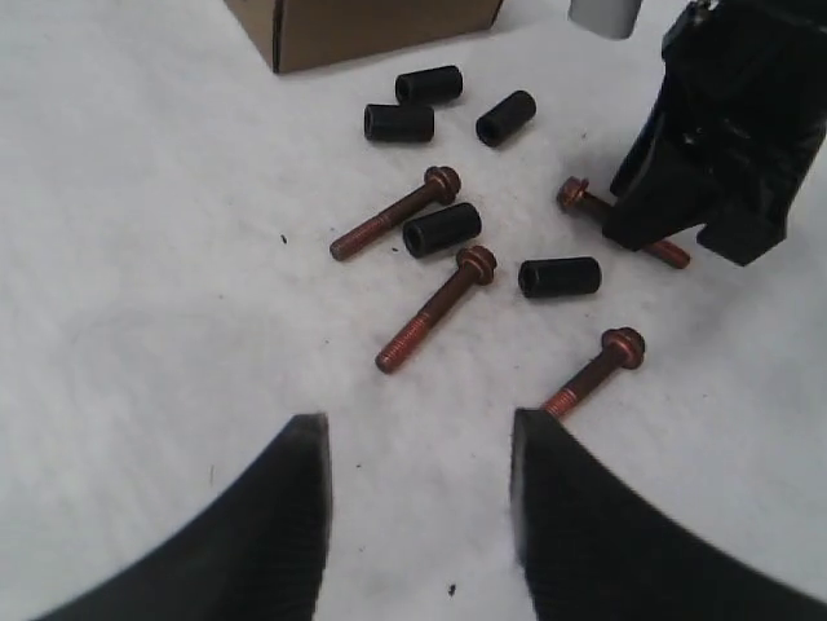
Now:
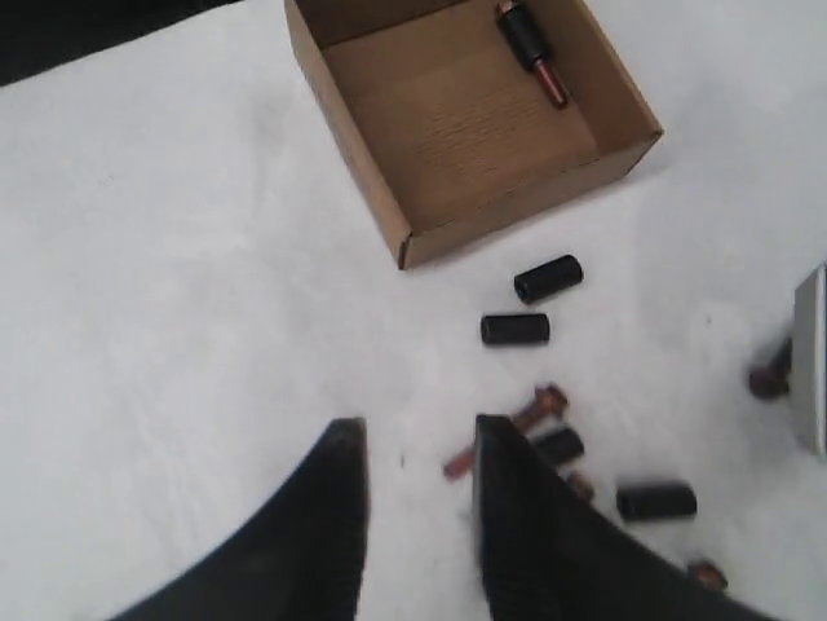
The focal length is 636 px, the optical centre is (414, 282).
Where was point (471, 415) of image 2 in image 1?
[358, 203]
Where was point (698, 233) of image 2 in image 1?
[563, 72]
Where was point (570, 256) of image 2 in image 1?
[453, 67]
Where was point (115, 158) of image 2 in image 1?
out of view
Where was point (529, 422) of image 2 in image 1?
[420, 203]
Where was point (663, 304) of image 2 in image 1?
[540, 122]
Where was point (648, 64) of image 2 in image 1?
out of view
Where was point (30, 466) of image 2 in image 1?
out of view
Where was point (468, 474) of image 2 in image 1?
[359, 254]
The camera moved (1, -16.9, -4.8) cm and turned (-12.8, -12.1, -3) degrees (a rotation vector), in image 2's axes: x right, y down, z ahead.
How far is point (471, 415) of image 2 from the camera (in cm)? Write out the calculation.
In image 1: (358, 203)
Lens distortion: small
With the camera's turn undone = (358, 203) rotated by (12.8, 12.1, 3) degrees = (502, 51)
Disparity in y = 51 - 415 = -364 px
Pixels from centre = 51 - 282 = -231 px
Depth = (focal length * move down - pixels from centre * move ahead) / disparity = (636 * (-16.9) - (-231) * (-4.8)) / (-364) = (-10748.4 - 1108.8) / (-364) = -11857.2 / (-364) = 32.6 cm
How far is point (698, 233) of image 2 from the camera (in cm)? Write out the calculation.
In image 1: (563, 72)
Lens distortion: small
With the camera's turn undone = (563, 72) rotated by (12.8, 12.1, 3) degrees = (759, -114)
Disparity in y = -114 - 233 = -347 px
Pixels from centre = -114 - 282 = -396 px
Depth = (focal length * move down - pixels from centre * move ahead) / disparity = (636 * (-16.9) - (-396) * (-4.8)) / (-347) = (-10748.4 - 1900.8) / (-347) = -12649.2 / (-347) = 36.5 cm
